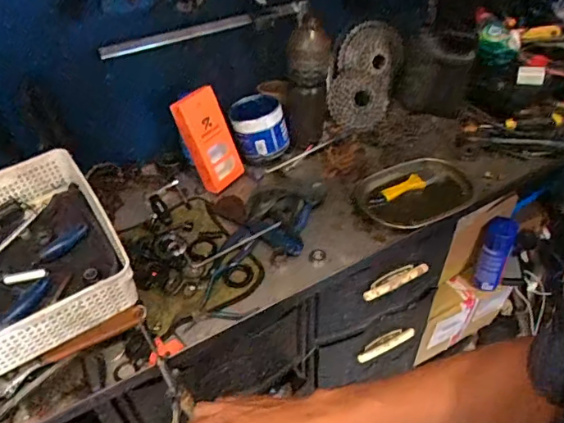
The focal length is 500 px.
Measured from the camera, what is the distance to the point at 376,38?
3.502 ft

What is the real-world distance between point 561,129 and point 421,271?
0.438 m

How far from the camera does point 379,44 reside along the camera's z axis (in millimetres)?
1071

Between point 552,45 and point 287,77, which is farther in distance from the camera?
point 552,45

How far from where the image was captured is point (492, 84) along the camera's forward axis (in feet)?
3.521

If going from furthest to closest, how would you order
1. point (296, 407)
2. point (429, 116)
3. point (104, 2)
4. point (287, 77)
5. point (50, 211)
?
point (429, 116), point (287, 77), point (50, 211), point (104, 2), point (296, 407)

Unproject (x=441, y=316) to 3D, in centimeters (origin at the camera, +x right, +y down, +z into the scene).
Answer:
(39.1, 25.6, 124.7)

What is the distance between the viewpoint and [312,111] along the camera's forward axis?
102.8 cm

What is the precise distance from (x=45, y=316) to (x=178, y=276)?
0.708ft

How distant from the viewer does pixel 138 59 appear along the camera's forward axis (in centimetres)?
87.0

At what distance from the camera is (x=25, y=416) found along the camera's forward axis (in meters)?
0.647

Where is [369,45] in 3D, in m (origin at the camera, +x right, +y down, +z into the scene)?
(0.184, -0.349, 1.062)

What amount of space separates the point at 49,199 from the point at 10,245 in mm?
114

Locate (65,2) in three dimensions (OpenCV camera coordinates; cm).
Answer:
(-32.2, -31.1, 74.1)

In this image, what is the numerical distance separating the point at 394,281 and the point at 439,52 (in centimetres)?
48.4

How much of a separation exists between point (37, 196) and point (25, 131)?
0.374ft

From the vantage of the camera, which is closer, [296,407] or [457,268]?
[296,407]

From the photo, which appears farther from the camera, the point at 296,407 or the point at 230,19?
the point at 230,19

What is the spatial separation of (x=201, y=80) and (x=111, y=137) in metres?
0.201

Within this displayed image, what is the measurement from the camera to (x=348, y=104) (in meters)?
1.054

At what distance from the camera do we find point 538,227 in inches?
55.10

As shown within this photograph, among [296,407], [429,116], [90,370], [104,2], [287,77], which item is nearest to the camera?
[296,407]

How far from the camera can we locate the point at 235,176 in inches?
37.74
